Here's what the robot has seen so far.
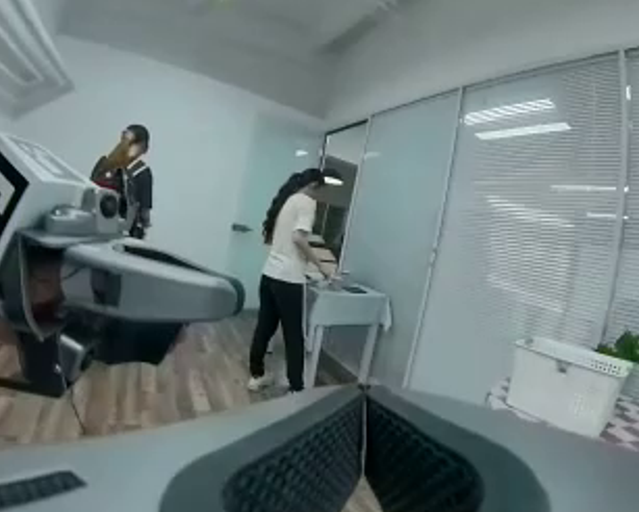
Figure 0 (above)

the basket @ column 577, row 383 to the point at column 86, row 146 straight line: 12.6 feet
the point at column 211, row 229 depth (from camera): 10.8 feet
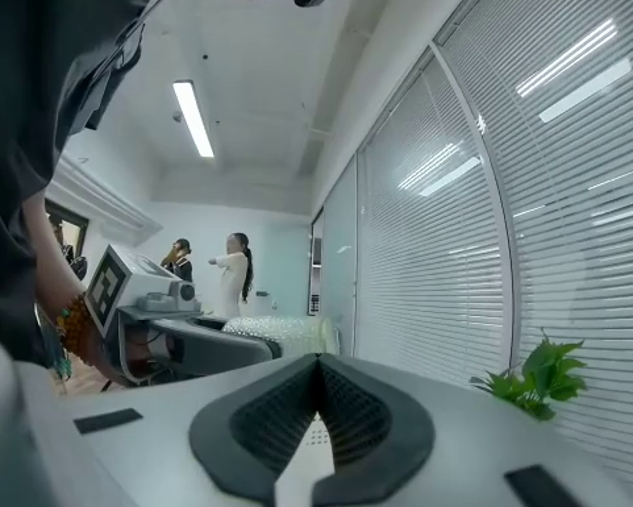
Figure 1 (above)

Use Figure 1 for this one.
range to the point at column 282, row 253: 11.4 feet
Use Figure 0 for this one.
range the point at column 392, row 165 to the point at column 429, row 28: 4.3 feet
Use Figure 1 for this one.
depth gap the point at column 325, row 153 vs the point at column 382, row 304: 6.1 feet
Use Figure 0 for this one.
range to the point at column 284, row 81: 11.2 feet
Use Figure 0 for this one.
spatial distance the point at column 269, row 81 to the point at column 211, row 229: 5.9 feet
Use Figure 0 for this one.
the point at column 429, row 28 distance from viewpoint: 7.4 feet
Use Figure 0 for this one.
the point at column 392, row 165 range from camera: 8.3 feet
